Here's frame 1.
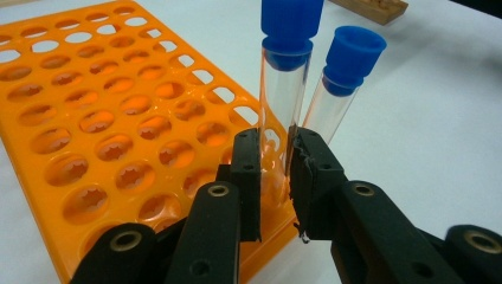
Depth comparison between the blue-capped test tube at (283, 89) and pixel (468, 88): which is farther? Pixel (468, 88) is further.
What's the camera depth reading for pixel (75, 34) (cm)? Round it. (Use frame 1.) Roughly 20 cm from the viewpoint.
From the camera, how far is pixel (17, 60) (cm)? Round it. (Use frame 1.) Estimated at 17 cm.
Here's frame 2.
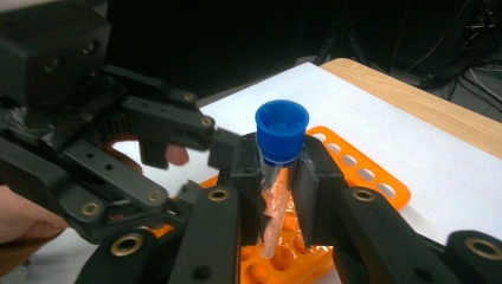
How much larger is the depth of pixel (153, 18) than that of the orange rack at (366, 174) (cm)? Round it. It's 60 cm farther away.
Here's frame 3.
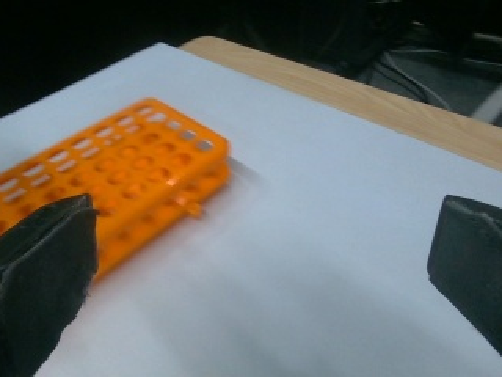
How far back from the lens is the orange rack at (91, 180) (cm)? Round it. Close to 26 cm.
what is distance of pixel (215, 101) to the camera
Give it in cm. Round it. Estimated at 42 cm.
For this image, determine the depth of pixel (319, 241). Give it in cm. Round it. 27 cm from the camera.
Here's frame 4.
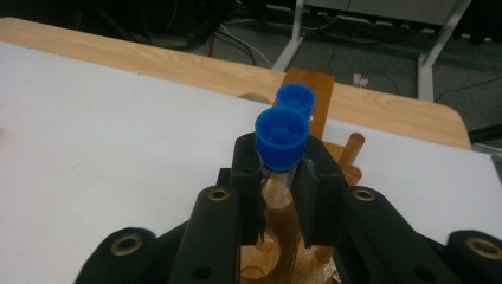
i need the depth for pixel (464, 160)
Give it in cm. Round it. Its depth is about 24 cm.
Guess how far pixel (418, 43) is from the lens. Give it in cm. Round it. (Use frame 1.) The camera is 34 cm from pixel (418, 43).
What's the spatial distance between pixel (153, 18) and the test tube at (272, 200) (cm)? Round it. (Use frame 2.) 94 cm or so.
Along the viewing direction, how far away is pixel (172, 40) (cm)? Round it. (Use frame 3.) Depth: 135 cm.
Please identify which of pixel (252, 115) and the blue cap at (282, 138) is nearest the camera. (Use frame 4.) The blue cap at (282, 138), it seems.
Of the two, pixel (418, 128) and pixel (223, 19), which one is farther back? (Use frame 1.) It would be pixel (223, 19).
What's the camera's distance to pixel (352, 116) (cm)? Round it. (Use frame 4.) Its depth is about 31 cm.
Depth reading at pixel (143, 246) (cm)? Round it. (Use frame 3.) That's 27 cm.
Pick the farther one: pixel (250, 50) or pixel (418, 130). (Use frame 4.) It would be pixel (250, 50).
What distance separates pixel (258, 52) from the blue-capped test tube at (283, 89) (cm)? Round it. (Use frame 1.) Somewhere around 23 cm.
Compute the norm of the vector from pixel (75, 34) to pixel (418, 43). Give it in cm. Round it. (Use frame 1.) About 38 cm apart.
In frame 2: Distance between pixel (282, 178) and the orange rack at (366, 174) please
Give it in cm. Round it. Just about 20 cm.
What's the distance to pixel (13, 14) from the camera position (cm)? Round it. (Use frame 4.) Pixel (13, 14) sits about 109 cm away.
